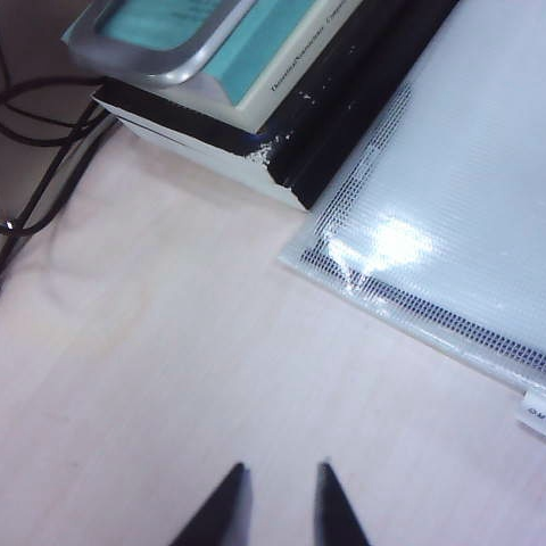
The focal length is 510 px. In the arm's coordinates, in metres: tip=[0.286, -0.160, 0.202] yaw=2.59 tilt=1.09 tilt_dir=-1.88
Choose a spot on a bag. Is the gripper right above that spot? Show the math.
Bag: at (527, 215)
Where the gripper would land: (472, 543)
Error right in the picture ~ 0.051 m
Error up in the picture ~ 0.165 m
Picture right, in the arm's axes = (cos(yaw), sin(yaw)) = (cos(2.59), sin(2.59)) = (-0.852, 0.524)
Picture up, in the arm's axes = (-sin(yaw), cos(yaw)) = (-0.524, -0.852)
Move = error right * picture right + error up * picture up = 0.051 * (-0.852, 0.524) + 0.165 * (-0.524, -0.852) = (-0.130, -0.114) m
New position = tip + move = (0.286, -0.160) + (-0.130, -0.114) = (0.156, -0.274) m
Distance to move = sqrt((-0.130)**2 + (-0.114)**2) = 0.173 m
Lined up (within 0.02 m)? 0.173 >= 0.02, so no
